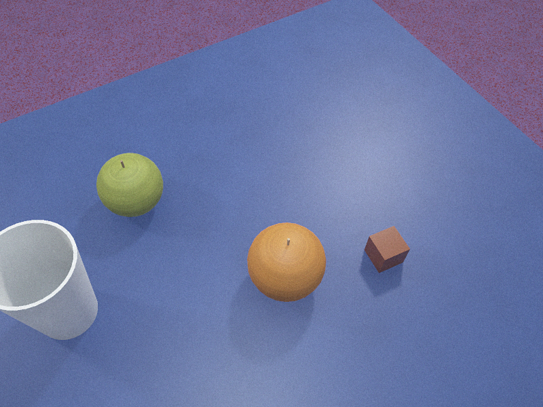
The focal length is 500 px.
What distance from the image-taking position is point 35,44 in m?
1.951

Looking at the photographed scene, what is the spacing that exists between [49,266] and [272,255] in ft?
0.720

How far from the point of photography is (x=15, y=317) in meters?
0.420

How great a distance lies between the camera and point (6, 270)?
455 millimetres

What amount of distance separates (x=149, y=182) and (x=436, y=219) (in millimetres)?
327

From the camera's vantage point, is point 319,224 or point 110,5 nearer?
point 319,224

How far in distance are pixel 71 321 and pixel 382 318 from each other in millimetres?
303

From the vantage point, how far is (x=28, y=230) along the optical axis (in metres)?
0.448

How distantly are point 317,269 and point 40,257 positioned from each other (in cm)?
26.5

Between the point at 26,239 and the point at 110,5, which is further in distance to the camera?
the point at 110,5

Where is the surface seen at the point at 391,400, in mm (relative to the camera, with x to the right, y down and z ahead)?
(112, 185, 472)

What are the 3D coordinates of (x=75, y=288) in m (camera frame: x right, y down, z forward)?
(-0.169, 0.073, 0.434)

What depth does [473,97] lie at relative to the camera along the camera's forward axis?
2.270 feet

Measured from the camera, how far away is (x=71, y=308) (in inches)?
17.58

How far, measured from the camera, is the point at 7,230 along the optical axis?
437 millimetres

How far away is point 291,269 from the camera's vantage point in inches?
18.51

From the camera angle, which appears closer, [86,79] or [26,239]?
[26,239]

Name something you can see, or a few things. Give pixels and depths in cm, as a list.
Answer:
- cube (386, 249): 52.5 cm
- cup (41, 273): 49.3 cm
